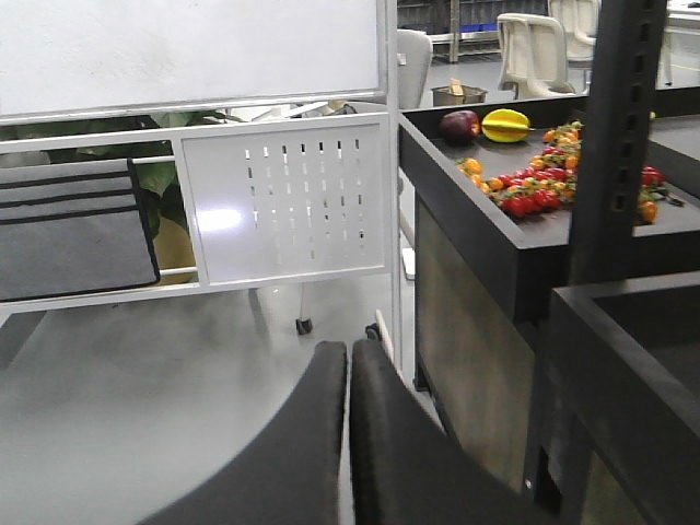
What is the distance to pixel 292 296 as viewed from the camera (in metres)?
2.02

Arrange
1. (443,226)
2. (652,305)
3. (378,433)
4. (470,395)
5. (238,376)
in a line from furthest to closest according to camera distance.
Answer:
(238,376) → (470,395) → (443,226) → (652,305) → (378,433)

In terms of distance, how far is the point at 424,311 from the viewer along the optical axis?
131.7 centimetres

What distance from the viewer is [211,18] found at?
103.1 cm

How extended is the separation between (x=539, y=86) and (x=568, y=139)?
1385 millimetres

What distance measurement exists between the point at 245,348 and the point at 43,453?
1.975ft

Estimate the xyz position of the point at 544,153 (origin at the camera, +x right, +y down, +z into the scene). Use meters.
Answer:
(0.400, -0.190, 1.105)

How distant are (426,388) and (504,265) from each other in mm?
872

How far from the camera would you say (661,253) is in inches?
24.78

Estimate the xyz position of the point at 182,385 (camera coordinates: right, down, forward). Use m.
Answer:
(-0.482, 0.406, 1.586)

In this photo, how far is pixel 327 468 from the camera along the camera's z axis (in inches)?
2.76

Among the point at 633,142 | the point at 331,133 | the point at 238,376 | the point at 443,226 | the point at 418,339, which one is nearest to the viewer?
the point at 633,142

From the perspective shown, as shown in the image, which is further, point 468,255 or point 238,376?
point 238,376

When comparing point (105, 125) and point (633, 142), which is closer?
point (633, 142)

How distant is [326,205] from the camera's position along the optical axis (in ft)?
4.02

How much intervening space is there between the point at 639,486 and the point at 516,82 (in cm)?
229.0

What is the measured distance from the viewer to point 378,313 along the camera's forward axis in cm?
168.9

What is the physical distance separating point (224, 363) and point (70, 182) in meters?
0.77

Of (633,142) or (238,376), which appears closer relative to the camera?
(633,142)

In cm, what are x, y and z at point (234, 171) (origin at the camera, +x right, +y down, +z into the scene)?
(-24.4, -16.3, 116.7)

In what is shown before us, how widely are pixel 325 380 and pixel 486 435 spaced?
0.97m

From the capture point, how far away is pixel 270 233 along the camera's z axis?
1239 millimetres

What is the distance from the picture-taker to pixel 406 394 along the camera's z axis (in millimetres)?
93
